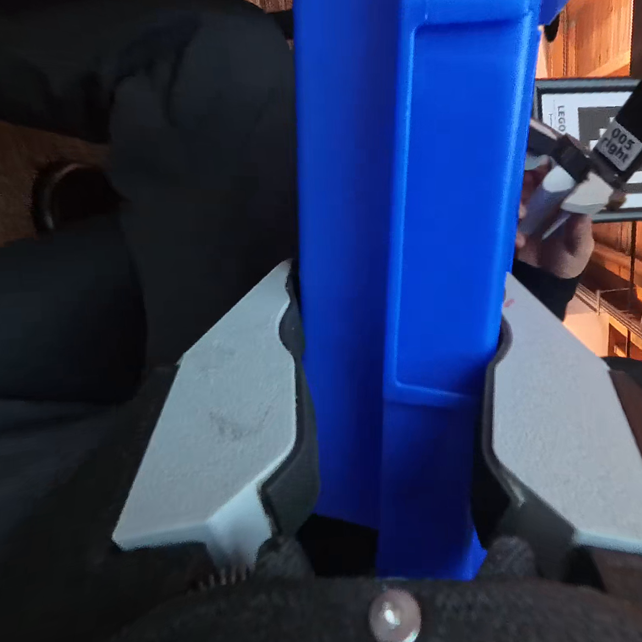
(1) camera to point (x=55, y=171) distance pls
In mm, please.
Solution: 872 millimetres
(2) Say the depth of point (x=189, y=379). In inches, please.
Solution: 3.7 inches
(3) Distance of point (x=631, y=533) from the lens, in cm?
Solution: 5.6 centimetres
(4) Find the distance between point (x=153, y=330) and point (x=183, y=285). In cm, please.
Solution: 4.0 centimetres
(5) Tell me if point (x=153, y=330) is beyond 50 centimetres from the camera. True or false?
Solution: false
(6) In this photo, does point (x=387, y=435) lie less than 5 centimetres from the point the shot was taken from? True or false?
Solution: false
